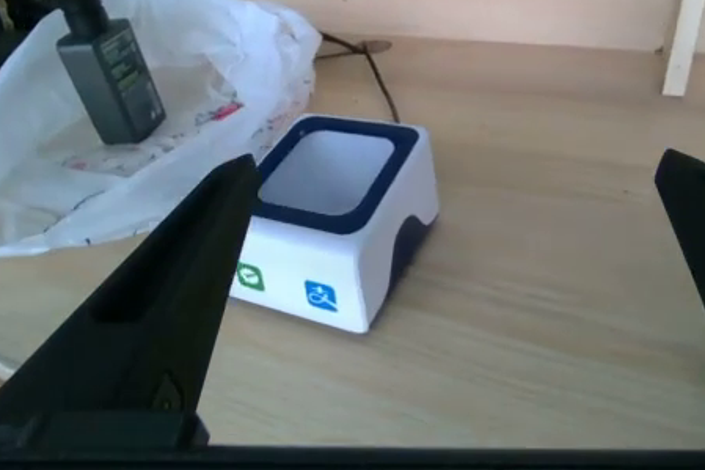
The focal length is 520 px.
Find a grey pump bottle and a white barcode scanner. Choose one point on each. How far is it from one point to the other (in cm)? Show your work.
Grey pump bottle: pixel (109, 65), depth ≈ 44.7 cm
White barcode scanner: pixel (335, 227), depth ≈ 26.7 cm
Offset across the image ≈ 26.0 cm
Depth offset = 44.7 - 26.7 = 18.0 cm
Distance = √(offset across the image² + depth offset²) = √(26.0² + 18.0²) = 31.6 cm
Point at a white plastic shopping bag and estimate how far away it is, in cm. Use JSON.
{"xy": [18, 157], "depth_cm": 42.8}
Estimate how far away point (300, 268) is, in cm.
27.0
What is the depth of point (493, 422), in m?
0.238
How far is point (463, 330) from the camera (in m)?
0.280
